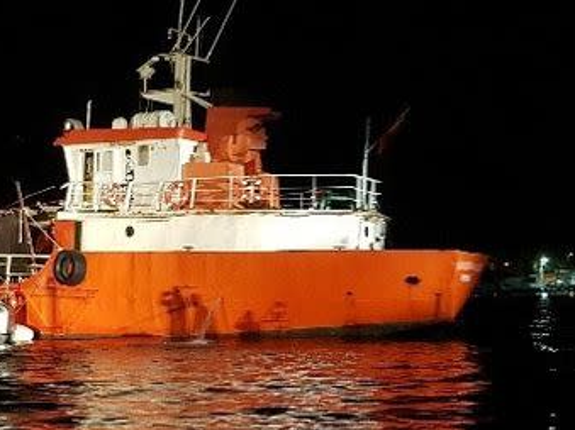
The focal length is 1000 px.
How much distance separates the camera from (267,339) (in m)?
22.3

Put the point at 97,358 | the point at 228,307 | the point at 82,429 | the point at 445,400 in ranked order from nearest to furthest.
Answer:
the point at 82,429
the point at 445,400
the point at 97,358
the point at 228,307

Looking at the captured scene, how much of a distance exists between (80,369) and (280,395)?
4.45 meters

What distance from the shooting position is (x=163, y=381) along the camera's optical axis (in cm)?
1438

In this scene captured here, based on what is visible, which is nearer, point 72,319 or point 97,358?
point 97,358

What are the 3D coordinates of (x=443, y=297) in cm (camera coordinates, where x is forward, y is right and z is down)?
(2352, 365, 193)

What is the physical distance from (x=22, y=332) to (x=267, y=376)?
871 centimetres

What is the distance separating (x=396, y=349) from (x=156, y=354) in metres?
4.99

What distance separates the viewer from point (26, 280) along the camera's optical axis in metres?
23.5

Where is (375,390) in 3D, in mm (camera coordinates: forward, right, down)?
(13693, 1211, 2411)

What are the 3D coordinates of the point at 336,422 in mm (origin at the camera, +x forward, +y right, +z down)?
(10852, 539, 2269)

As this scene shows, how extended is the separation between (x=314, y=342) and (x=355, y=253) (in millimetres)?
2242

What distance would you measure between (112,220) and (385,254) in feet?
21.9

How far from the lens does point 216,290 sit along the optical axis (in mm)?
21986

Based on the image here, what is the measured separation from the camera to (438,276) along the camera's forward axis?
76.7ft

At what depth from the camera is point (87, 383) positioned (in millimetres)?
14178

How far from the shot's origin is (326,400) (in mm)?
12600

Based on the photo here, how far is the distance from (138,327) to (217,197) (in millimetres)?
3678

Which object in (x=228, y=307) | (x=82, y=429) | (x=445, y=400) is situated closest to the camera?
(x=82, y=429)

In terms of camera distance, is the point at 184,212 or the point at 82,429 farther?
the point at 184,212

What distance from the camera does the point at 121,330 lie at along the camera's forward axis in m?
22.7

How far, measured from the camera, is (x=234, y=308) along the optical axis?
22174 mm

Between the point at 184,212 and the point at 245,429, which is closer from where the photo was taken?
the point at 245,429
